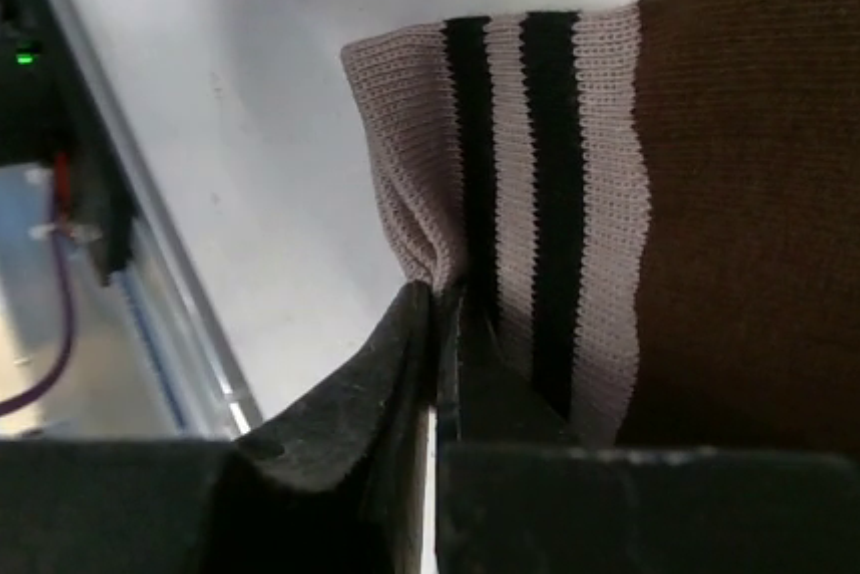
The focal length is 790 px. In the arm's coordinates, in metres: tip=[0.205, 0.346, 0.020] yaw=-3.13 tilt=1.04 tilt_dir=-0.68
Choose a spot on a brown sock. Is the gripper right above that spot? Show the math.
Brown sock: at (778, 207)
Where the gripper would land: (470, 294)
Error right in the picture ≈ 0.063 m
Error up in the picture ≈ 0.033 m
Picture right, in the arm's axes = (cos(yaw), sin(yaw)) = (cos(-3.13), sin(-3.13)) = (-1.000, -0.012)
Picture up, in the arm's axes = (-sin(yaw), cos(yaw)) = (0.012, -1.000)
Move = error right * picture right + error up * picture up = 0.063 * (-1.000, -0.012) + 0.033 * (0.012, -1.000) = (-0.063, -0.034) m
Target = tip + move = (0.205, 0.346) + (-0.063, -0.034) = (0.142, 0.312) m
Distance to move = sqrt((-0.063)^2 + (-0.034)^2) = 0.072 m
Lined up (within 0.02 m)? 0.072 >= 0.02, so no
